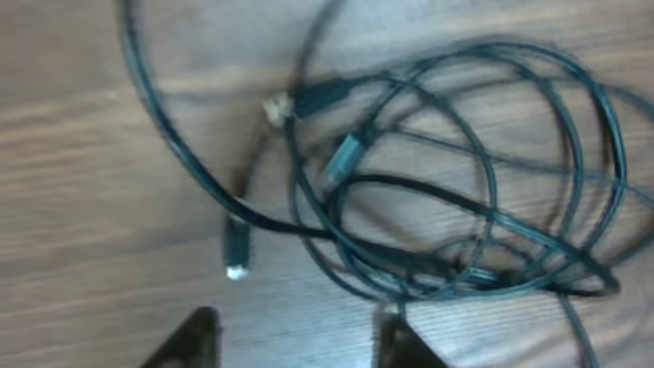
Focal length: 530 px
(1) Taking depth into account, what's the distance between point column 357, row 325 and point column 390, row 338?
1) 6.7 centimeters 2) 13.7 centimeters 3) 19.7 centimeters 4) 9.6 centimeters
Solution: 3
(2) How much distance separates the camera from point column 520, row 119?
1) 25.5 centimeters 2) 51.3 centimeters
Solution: 1
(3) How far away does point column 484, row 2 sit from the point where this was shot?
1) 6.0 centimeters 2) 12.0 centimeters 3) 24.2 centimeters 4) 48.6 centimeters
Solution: 3
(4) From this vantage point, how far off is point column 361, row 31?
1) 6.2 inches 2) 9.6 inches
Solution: 2
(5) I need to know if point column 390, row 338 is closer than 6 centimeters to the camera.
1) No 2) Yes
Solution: 1
